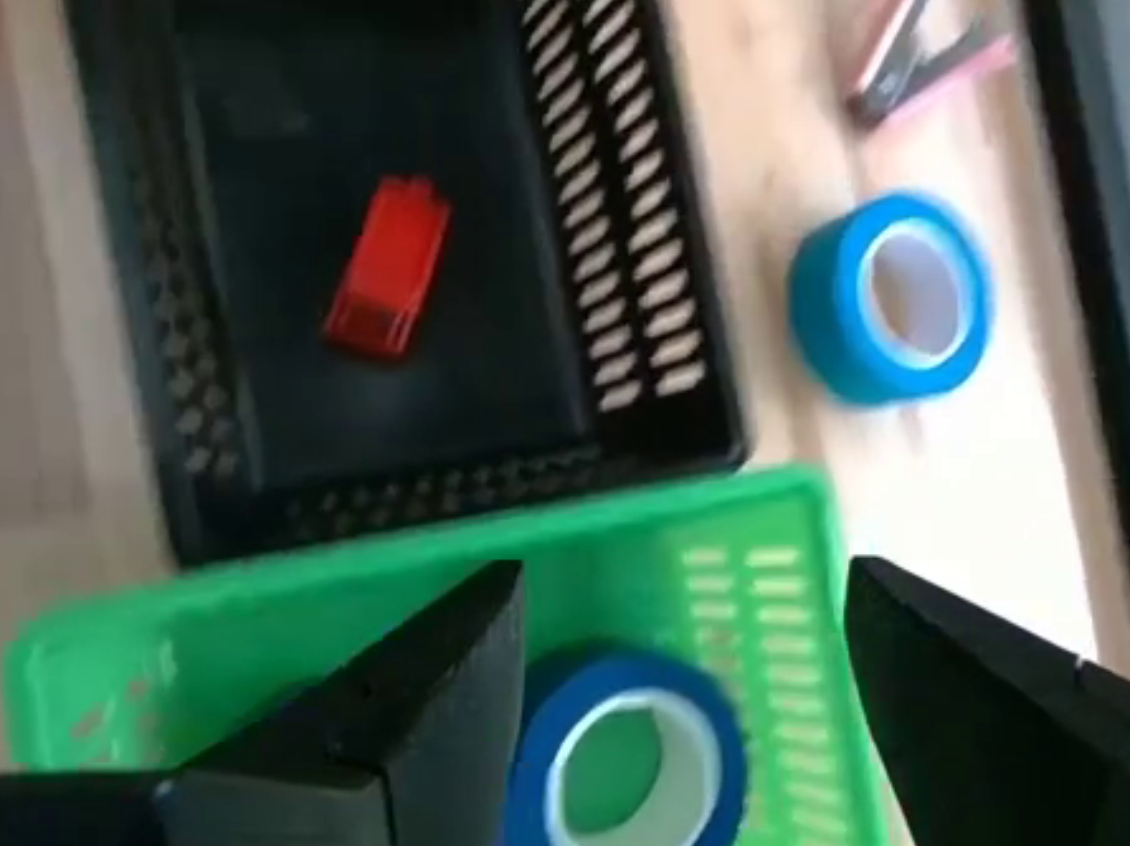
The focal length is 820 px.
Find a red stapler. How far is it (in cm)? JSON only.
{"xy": [386, 267], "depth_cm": 17.7}
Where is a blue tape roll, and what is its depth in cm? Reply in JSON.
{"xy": [619, 768], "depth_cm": 21.1}
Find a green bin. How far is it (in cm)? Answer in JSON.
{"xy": [127, 664], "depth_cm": 15.2}
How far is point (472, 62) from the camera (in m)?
0.212
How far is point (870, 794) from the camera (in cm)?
18.0
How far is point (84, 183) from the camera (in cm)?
17.5
